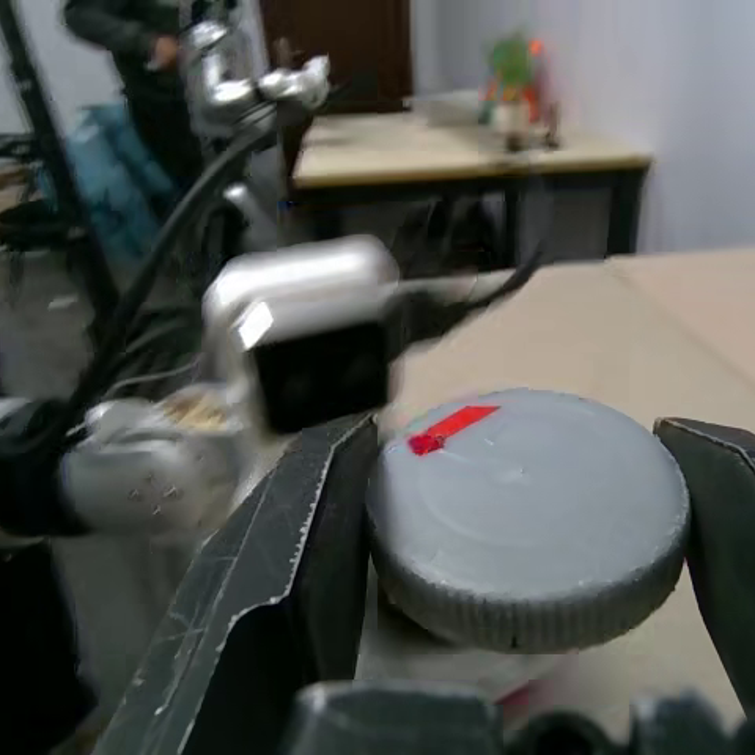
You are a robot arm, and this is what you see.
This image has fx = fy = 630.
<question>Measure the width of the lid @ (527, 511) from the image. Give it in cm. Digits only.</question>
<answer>4.3</answer>
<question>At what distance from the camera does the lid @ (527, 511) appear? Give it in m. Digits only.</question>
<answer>0.084</answer>
